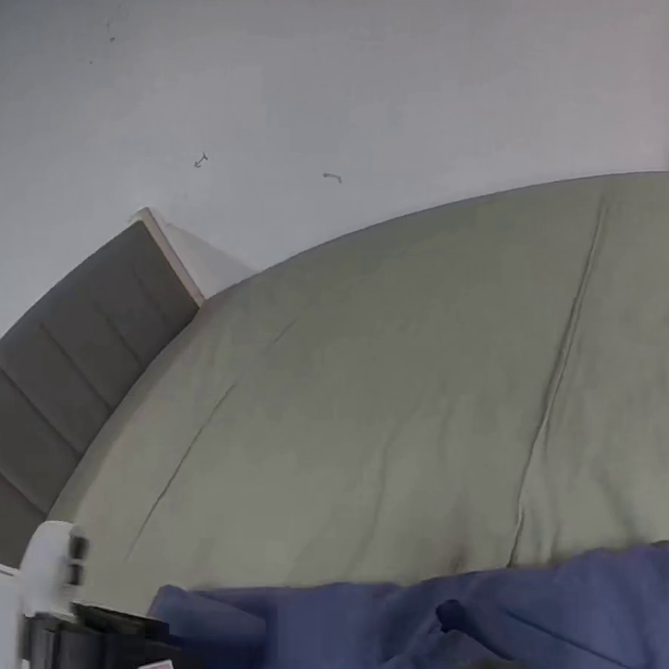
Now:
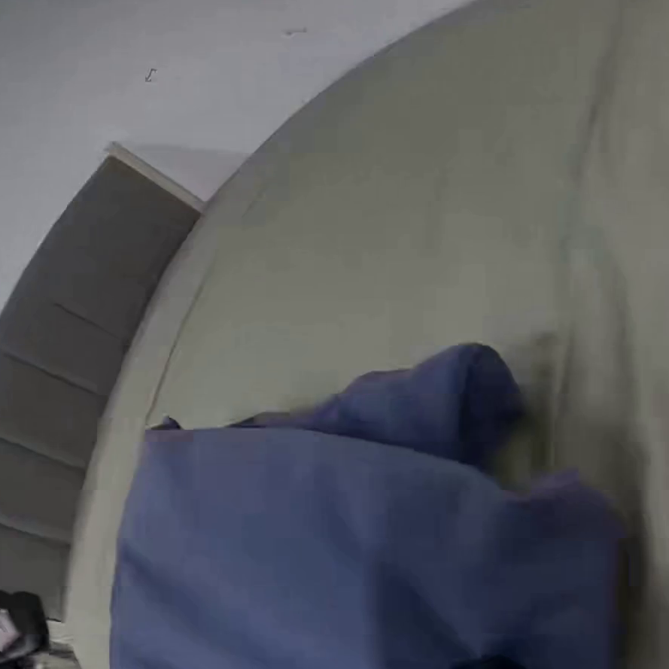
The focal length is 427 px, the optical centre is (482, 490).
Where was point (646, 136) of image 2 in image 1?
[579, 431]
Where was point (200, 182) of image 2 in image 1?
[207, 278]
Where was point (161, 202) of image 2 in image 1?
[168, 282]
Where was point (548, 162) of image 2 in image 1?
[524, 436]
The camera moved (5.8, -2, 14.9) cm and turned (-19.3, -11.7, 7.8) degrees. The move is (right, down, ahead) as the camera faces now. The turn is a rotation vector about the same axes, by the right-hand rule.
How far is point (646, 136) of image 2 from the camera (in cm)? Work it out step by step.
In image 1: (579, 431)
Lens distortion: too large to triangulate
Estimated depth ~ 12.6 cm
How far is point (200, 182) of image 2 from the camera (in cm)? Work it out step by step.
In image 1: (207, 278)
Lens distortion: too large to triangulate
Estimated depth ~ 82.1 cm
